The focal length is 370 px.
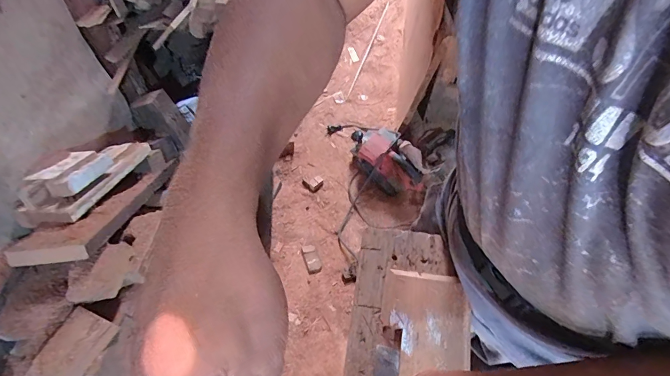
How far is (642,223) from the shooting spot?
19.7cm

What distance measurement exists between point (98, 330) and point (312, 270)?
2.270ft

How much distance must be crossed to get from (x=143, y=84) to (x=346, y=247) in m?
0.908

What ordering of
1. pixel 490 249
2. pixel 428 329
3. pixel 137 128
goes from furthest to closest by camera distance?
1. pixel 137 128
2. pixel 428 329
3. pixel 490 249

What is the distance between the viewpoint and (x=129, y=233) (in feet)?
3.110

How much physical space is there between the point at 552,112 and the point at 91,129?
1.201 m

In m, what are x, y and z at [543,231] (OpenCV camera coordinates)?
(0.143, 0.030, 0.257)

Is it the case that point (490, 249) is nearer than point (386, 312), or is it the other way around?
point (490, 249)

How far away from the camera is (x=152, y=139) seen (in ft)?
4.052

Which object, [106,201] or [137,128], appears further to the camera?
[137,128]

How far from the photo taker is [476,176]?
0.287 meters

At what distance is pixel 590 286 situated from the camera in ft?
0.818

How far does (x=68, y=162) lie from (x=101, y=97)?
10.81 inches

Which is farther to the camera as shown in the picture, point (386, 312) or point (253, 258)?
point (386, 312)

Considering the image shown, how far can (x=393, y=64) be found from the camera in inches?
77.68

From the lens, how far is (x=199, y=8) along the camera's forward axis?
1075mm

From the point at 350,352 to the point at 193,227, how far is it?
1.123 feet

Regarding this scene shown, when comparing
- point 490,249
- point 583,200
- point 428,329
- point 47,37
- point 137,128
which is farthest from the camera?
point 137,128

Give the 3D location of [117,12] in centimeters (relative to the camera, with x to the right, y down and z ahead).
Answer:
(-63.9, -51.7, 109.9)

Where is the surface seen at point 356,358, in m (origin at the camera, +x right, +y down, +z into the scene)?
(0.027, 0.209, 0.459)

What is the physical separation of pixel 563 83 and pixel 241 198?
0.598 ft

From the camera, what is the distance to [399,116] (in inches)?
63.48

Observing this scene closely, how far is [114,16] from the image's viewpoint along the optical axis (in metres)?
1.096
